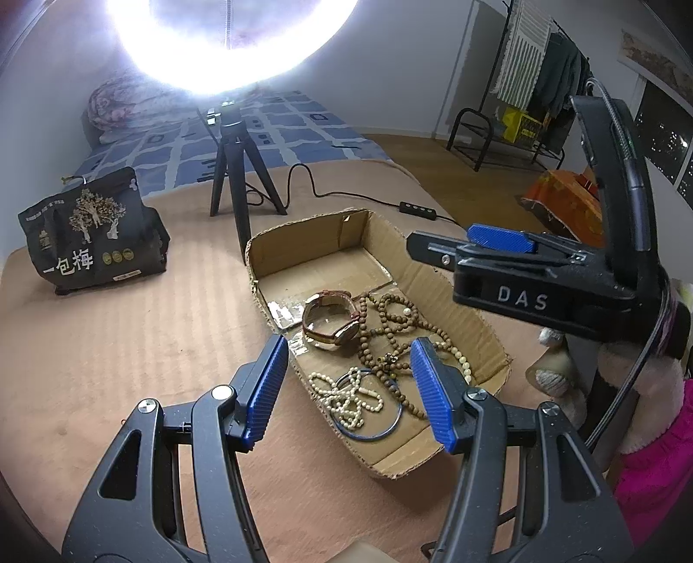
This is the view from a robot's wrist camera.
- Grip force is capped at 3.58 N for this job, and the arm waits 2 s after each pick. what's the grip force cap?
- 3.58 N
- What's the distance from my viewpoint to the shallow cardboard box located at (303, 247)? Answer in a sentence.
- The shallow cardboard box located at (303, 247) sits about 31.9 centimetres away.
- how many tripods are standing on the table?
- There is one tripod.
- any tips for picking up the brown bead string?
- Grip it gently by a few beads and lift slowly so it doesn't snag on the other items or snap.
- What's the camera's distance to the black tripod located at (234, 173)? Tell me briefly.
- Close to 28.0 centimetres.
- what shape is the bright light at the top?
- It's a round ring, partly cut off by the top of the photo.
